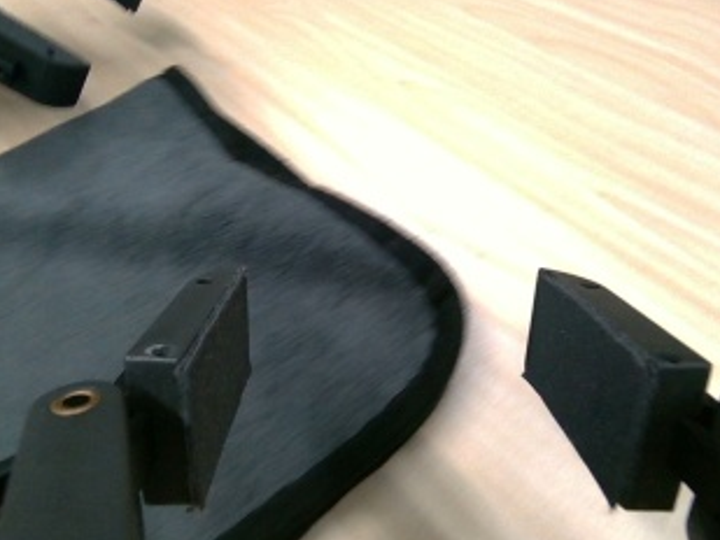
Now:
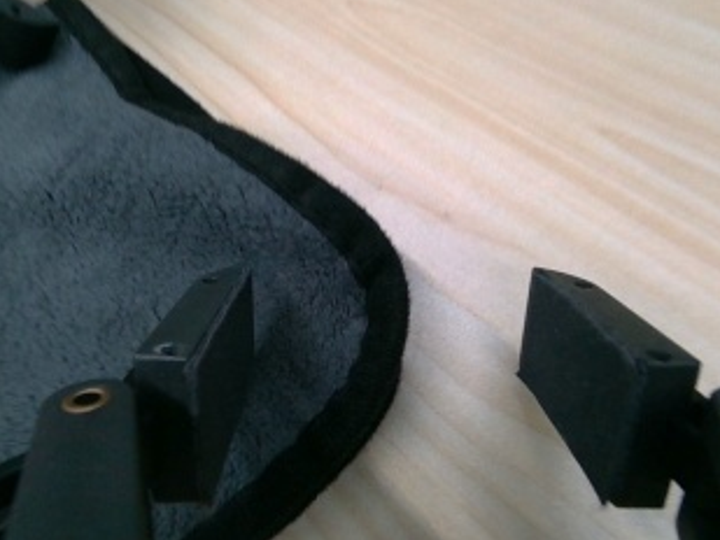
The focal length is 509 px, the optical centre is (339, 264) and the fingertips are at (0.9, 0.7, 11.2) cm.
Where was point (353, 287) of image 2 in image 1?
[426, 307]
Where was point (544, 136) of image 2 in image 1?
[555, 195]
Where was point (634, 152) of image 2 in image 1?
[625, 211]
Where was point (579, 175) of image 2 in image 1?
[583, 227]
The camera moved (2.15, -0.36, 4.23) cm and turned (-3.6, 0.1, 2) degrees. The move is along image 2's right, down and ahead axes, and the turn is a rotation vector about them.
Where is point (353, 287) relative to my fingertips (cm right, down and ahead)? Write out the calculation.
Match in image 1: (426, 307)
Lens distortion: small
Corrected for the turn = (426, 307) rotated by (3.6, -0.1, -2) degrees = (426, 272)
Parallax in x = 426 - 353 = 73 px
Pixels from centre = 426 - 339 = 87 px
Depth = (focal length · move right - pixels from centre · move ahead) / parallax = (509 · 2.15 - 87 · 4.23) / 73 = (1094.35 - 368.01) / 73 = 726.34 / 73 = 9.9 cm
Right of the camera = (x - centre x) · depth / focal length = (353 - 339) · 9.9 / 509 = 0.3 cm
Down from the camera = (y - centre y) · depth / focal length = (287 - 264) · 9.9 / 509 = 0.4 cm
From the fingertips = (right, down, depth) - fingertips = (0.3, 0.4, 9.9) - (0.9, 0.7, 11.2) = (-0.6, -0.3, -1.3) cm
Between the fingers? yes
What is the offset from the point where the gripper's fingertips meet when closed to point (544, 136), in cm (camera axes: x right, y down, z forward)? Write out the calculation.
Match in image 1: (555, 195)
Lens distortion: small
Corrected for the turn = (555, 195) rotated by (3.6, -0.1, -2) degrees = (553, 155)
Parallax in y = 155 - 136 = 19 px
Pixels from centre = 155 - 264 = -109 px
Depth = (focal length · move down - pixels from centre · move ahead) / parallax = (509 · (-0.36) - (-109) · 4.23) / 19 = (-183.24 - (-461.07)) / 19 = 277.83 / 19 = 14.6 cm
Right of the camera = (x - centre x) · depth / focal length = (544 - 339) · 14.6 / 509 = 5.9 cm
Down from the camera = (y - centre y) · depth / focal length = (136 - 264) · 14.6 / 509 = -3.7 cm
From the fingertips = (right, down, depth) - fingertips = (5.9, -3.7, 14.6) - (0.9, 0.7, 11.2) = (5.0, -4.4, 3.4) cm
Between the fingers? no
